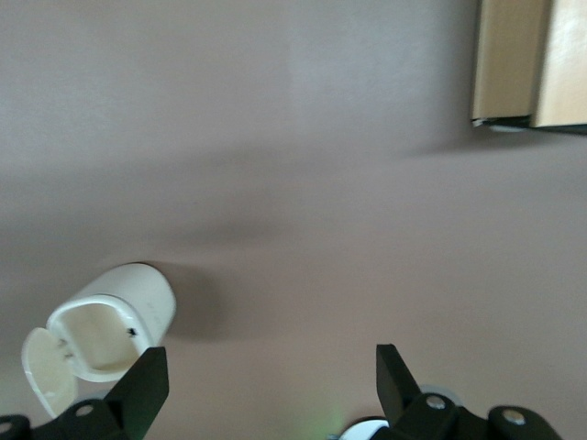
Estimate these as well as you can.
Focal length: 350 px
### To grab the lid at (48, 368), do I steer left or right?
left

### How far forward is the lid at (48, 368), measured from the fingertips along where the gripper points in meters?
roughly 0.272 m

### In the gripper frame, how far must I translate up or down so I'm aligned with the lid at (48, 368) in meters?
0.173 m down

